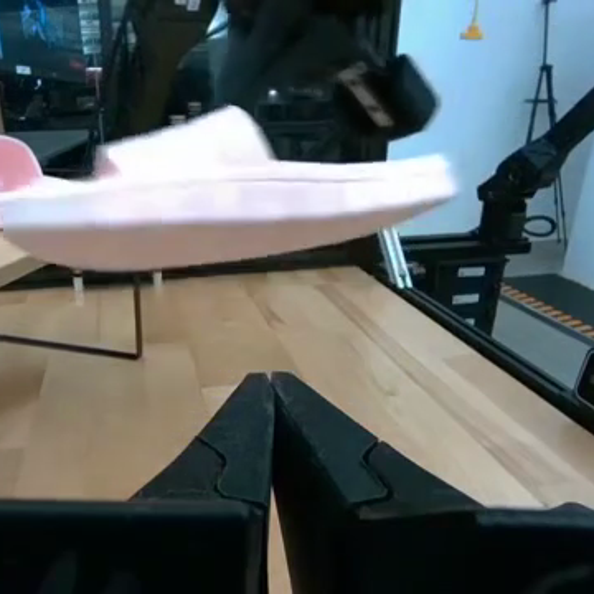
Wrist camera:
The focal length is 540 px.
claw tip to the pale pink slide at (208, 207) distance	13.1 cm.
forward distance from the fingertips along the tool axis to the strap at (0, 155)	36.3 cm.
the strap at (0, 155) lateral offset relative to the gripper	Left: 19.4 cm.
